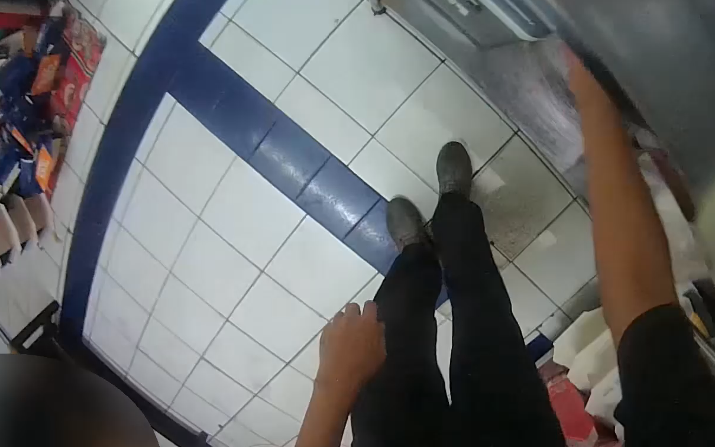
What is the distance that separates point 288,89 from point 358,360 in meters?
0.85

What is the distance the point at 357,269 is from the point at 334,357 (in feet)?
2.53

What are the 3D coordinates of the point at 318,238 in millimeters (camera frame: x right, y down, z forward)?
(-124, 48, 1172)

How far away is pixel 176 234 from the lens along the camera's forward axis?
1.25m

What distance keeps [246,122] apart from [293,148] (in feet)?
0.58

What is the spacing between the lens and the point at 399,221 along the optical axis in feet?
3.62

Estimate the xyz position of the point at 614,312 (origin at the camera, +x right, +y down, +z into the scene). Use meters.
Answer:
(0.241, 0.085, 0.276)

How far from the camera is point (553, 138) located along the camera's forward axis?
854 mm

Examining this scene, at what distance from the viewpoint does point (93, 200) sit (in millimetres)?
1245

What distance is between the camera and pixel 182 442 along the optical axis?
177.8 cm

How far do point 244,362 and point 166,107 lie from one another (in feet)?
3.50

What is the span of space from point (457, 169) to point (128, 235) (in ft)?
4.24

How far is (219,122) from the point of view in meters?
1.09

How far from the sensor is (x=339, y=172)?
1.09 metres

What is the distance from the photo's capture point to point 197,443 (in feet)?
5.76

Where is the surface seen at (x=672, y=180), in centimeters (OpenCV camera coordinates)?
(23.2, -3.5, 19.6)

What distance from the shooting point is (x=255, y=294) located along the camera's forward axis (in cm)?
129.8

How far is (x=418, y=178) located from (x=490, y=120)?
0.28 metres
